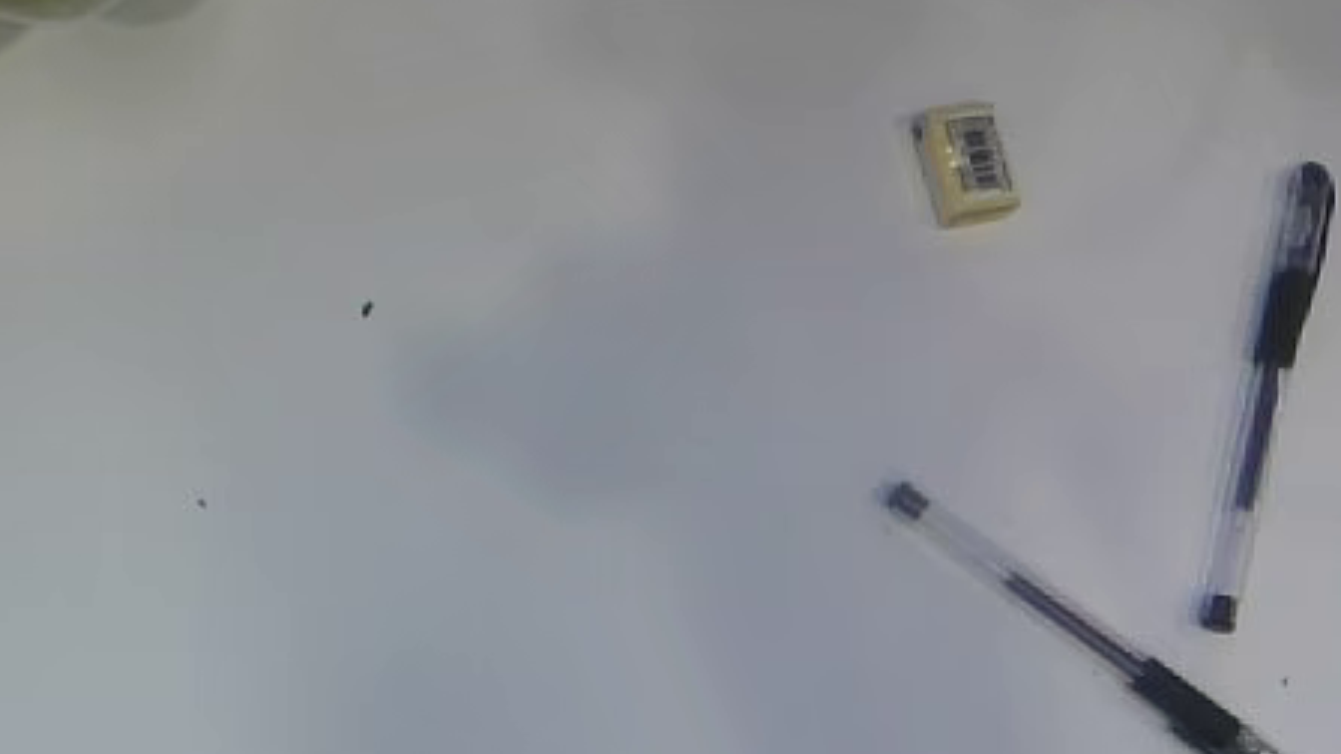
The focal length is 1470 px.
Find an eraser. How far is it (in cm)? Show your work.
Pixel: (965, 166)
Edges: (945, 106), (981, 223)
Apparent span = sqrt((981 - 945)**2 + (223 - 106)**2) = 122 px
Physical span ~ 3.5 cm
Depth = focal length * physical span / apparent span = 1470 * 3.5 / 122 = 42.2 cm
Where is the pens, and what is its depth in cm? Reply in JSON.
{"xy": [1109, 650], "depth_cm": 40.4}
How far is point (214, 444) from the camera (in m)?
0.366
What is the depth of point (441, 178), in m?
0.395
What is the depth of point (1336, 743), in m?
0.414
